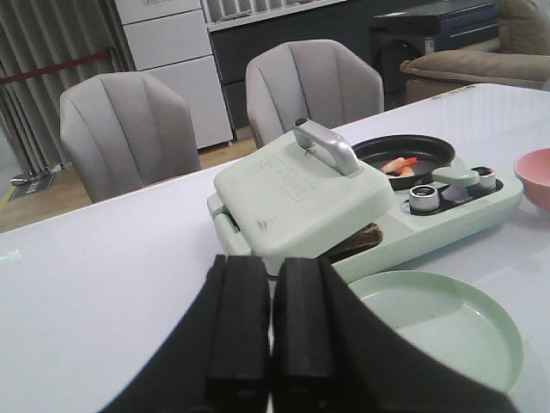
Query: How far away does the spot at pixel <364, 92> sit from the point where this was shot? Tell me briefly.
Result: Measured from the camera, the spot at pixel <364, 92> is 143.9 cm away.
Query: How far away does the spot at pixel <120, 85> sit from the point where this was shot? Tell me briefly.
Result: Measured from the camera, the spot at pixel <120, 85> is 167.9 cm away.
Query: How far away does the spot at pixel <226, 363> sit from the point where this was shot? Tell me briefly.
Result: Measured from the camera, the spot at pixel <226, 363> is 7.3 cm away.
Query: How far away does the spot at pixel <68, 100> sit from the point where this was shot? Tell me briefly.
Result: Measured from the camera, the spot at pixel <68, 100> is 156.9 cm away.
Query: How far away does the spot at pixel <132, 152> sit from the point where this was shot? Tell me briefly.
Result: Measured from the camera, the spot at pixel <132, 152> is 173.0 cm away.
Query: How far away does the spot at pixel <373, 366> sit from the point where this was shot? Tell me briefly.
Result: Measured from the camera, the spot at pixel <373, 366> is 6.8 cm away.
